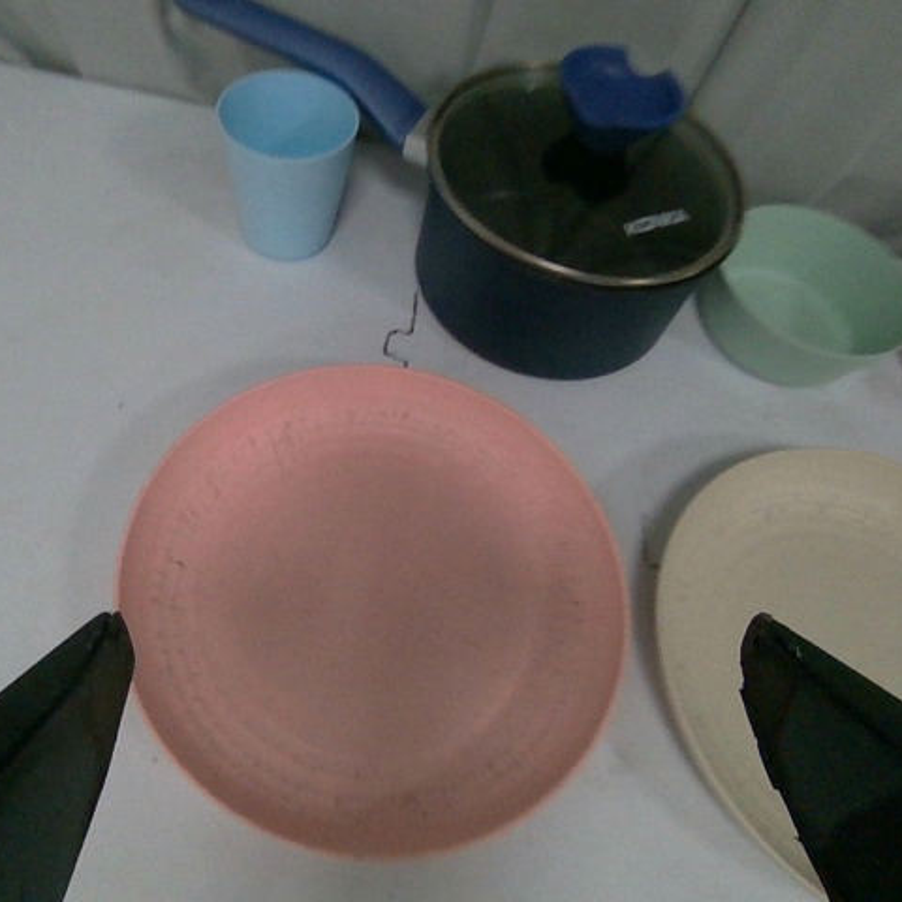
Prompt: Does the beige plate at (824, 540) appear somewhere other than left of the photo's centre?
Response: yes

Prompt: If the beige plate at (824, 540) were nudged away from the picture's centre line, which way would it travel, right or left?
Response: right

